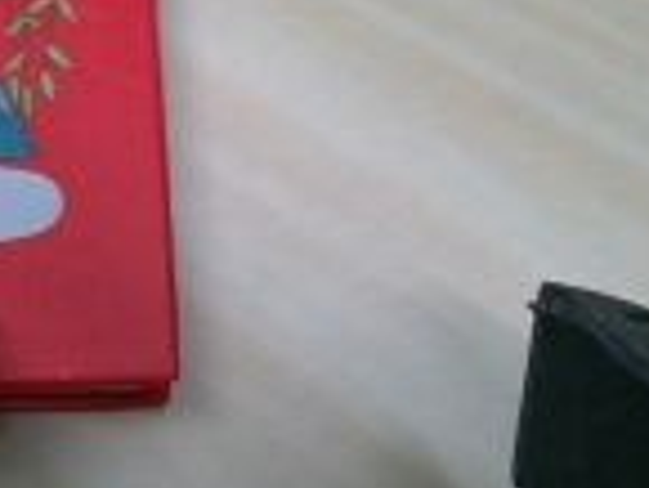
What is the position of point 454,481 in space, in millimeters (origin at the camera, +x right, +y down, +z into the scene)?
(14, 27, 116)

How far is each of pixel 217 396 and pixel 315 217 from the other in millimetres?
28

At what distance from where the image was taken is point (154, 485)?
4.24 inches

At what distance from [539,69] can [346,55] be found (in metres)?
0.028

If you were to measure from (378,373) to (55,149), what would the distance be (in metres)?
0.047

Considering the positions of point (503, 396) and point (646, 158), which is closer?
point (503, 396)

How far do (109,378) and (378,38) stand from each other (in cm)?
7.0

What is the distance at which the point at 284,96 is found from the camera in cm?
13.6

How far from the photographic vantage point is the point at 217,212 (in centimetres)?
12.6

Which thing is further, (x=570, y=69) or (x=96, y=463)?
(x=570, y=69)

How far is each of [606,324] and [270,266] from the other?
1.90 inches

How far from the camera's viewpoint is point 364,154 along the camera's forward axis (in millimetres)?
135

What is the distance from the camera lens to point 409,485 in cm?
11.5

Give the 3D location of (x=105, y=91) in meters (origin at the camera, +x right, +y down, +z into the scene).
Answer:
(-0.025, -0.017, 0.109)

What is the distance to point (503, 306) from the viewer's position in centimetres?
12.9

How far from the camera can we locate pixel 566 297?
9.3cm

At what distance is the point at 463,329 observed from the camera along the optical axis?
12.6 cm

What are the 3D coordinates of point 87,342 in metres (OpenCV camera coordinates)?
(-0.024, 0.010, 0.095)

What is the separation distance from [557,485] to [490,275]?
0.142 feet

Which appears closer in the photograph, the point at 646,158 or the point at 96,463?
the point at 96,463

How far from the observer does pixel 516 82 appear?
0.146m
